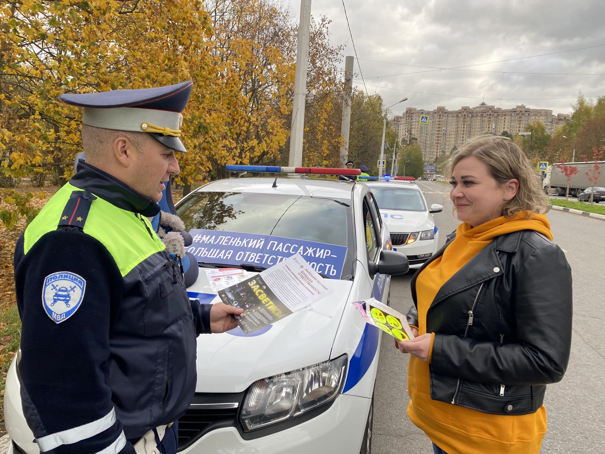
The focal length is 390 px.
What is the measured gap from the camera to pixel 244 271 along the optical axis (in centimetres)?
247

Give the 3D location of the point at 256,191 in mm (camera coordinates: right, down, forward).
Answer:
(-391, -303, 3301)

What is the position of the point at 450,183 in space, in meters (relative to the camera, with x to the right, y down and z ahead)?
(0.64, -0.19, 1.68)

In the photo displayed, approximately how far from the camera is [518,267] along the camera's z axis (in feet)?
4.20

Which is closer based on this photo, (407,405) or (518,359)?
(518,359)

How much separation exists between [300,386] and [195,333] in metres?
0.64

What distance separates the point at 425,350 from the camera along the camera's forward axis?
1.41 m

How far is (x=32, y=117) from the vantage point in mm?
4949

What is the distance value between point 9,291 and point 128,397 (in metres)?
5.96

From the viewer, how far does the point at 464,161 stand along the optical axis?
4.94 ft

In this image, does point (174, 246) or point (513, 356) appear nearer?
point (513, 356)

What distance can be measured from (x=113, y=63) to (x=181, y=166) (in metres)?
1.86

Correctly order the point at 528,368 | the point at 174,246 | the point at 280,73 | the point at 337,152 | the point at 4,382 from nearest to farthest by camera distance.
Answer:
the point at 528,368 < the point at 174,246 < the point at 4,382 < the point at 280,73 < the point at 337,152

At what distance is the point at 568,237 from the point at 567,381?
370 inches

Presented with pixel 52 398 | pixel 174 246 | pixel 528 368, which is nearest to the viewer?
pixel 52 398

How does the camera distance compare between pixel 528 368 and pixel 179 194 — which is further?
pixel 179 194

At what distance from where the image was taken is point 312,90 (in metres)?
13.7

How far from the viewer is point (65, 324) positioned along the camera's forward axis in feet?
2.80

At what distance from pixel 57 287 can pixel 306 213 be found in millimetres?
2247

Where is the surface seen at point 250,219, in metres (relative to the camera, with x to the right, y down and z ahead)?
(-0.40, -0.06, 3.00)

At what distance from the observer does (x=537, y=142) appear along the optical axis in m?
62.8

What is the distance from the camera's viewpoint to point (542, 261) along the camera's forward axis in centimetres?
125

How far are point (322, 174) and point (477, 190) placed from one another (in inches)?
73.6
